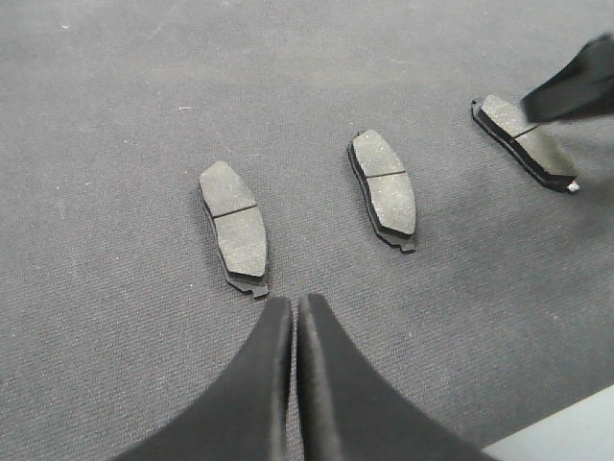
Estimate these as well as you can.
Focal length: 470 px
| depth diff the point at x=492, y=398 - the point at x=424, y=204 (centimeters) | -7.6 |
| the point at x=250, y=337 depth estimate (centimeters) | 10.0 |
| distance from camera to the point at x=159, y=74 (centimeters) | 42.5 |
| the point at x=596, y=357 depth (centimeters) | 30.2 |
